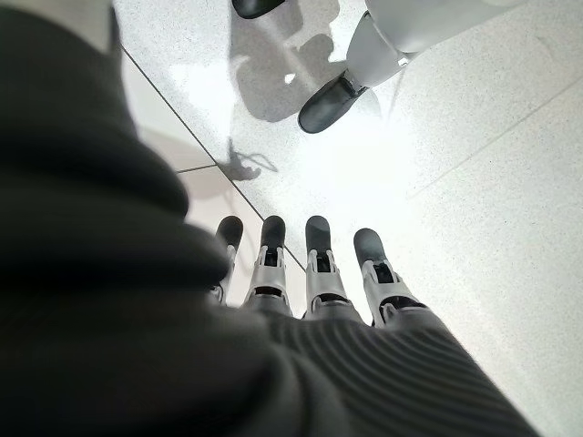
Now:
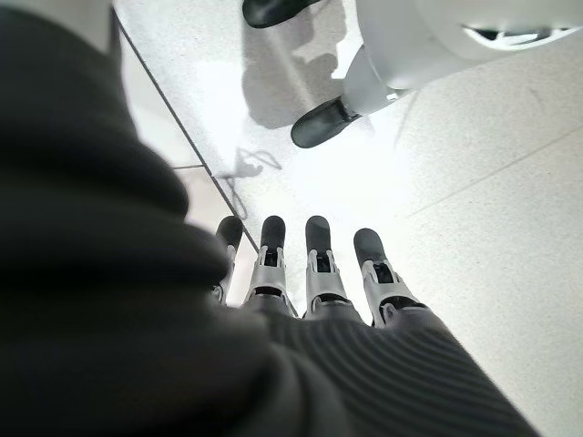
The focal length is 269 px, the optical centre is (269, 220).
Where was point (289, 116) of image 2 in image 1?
[294, 103]
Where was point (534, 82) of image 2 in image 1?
[539, 29]
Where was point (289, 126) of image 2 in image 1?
[295, 113]
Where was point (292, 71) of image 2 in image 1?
[291, 56]
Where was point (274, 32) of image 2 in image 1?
[267, 19]
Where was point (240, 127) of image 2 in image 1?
[246, 122]
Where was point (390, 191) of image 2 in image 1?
[406, 162]
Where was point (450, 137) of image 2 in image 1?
[461, 98]
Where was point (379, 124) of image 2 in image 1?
[386, 96]
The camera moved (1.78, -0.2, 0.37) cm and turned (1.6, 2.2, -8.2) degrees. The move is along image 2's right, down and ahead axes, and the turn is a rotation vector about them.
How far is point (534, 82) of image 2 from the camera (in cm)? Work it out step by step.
In image 1: (539, 29)
Lens distortion: too large to triangulate
Depth by eye ≈ 45.8 cm
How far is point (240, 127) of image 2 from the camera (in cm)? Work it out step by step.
In image 1: (246, 122)
Lens distortion: small
Without the rotation = (246, 122) rotated by (-1.6, -2.2, 8.2) degrees = (249, 127)
Parallax in x = 249 - 240 = 9 px, too small to triangulate
Depth by eye ≈ 51.2 cm
